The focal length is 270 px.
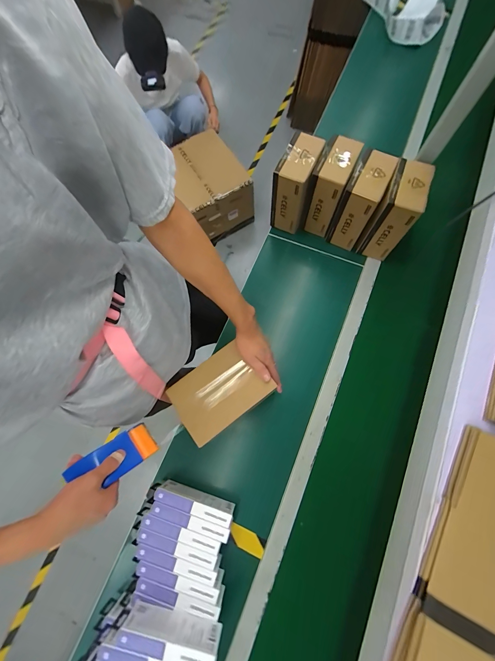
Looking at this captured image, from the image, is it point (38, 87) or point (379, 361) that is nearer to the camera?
point (38, 87)

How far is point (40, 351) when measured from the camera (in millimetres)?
281

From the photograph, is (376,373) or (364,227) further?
(364,227)

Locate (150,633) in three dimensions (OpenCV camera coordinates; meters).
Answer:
(-0.171, 0.531, 0.477)

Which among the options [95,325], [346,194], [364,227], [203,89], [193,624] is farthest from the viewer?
[203,89]

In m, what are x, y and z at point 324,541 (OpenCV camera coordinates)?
(0.170, 0.463, 0.598)

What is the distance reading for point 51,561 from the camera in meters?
1.320

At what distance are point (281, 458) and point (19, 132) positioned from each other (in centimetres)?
94.7

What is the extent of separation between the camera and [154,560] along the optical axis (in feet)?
1.853

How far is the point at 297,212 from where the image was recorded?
2.427ft

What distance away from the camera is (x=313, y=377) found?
92.5 centimetres

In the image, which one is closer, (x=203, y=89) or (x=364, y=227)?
(x=364, y=227)

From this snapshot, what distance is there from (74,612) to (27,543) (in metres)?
1.474

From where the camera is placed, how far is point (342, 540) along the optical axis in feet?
1.908

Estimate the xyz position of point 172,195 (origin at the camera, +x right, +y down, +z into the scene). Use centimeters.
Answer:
(-10.3, -18.4, 37.2)

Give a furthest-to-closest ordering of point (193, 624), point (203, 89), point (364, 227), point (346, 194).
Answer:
point (203, 89), point (364, 227), point (346, 194), point (193, 624)

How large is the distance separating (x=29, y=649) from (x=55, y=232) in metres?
1.970

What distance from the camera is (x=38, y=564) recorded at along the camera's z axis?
4.346ft

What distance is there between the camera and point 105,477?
0.411 meters

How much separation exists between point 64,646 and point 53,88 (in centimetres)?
196.2

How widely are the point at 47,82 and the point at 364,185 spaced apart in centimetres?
63.6

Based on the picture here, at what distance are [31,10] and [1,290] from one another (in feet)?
0.662

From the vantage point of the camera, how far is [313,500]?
648 millimetres
